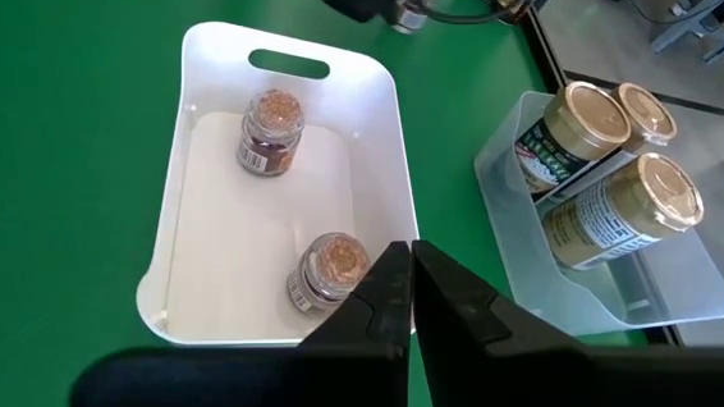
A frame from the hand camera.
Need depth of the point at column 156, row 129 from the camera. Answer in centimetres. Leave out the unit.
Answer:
30.0
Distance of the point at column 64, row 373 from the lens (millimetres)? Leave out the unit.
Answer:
217
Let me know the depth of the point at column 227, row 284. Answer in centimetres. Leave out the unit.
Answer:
26.6
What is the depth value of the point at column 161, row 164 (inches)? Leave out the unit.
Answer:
11.4
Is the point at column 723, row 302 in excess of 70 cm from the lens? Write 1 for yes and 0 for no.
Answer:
0
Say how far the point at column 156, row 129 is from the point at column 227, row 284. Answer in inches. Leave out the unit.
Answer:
5.0
